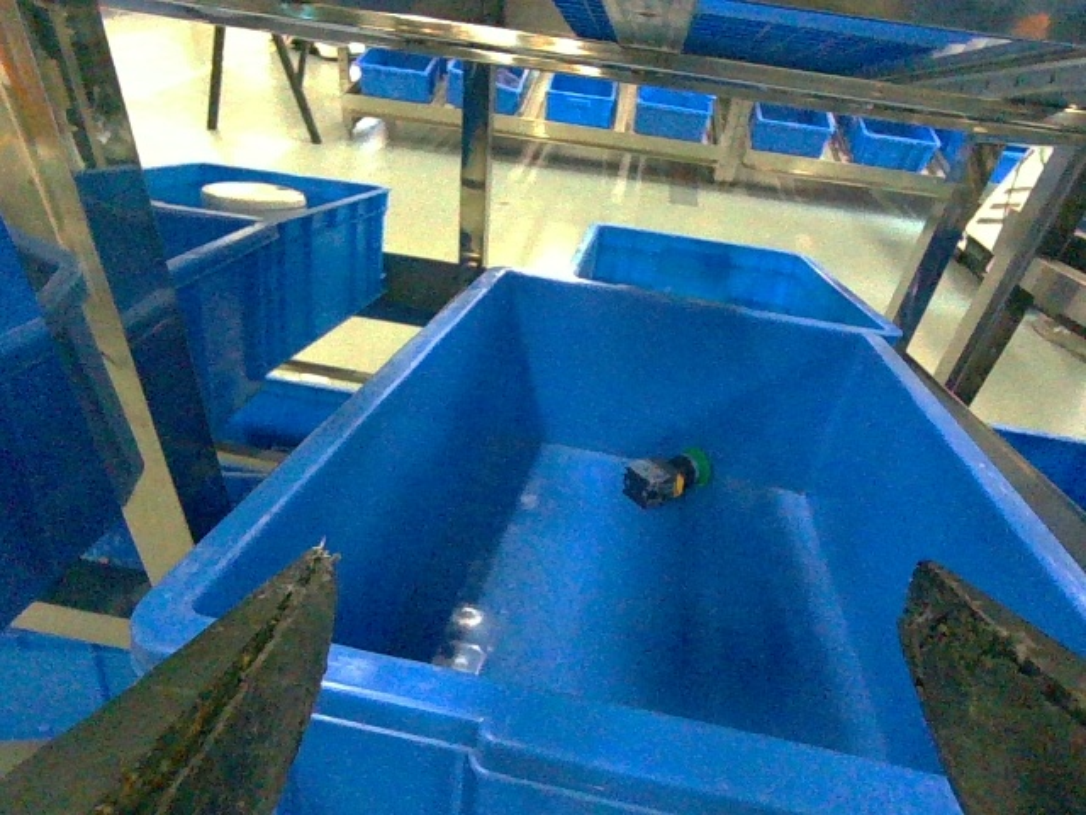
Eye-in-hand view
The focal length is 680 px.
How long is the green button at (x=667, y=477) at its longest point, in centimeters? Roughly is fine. It's 9 cm long.
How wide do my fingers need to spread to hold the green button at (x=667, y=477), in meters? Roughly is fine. About 0.04 m.
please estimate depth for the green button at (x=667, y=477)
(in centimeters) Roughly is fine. It's roughly 60 cm from the lens.
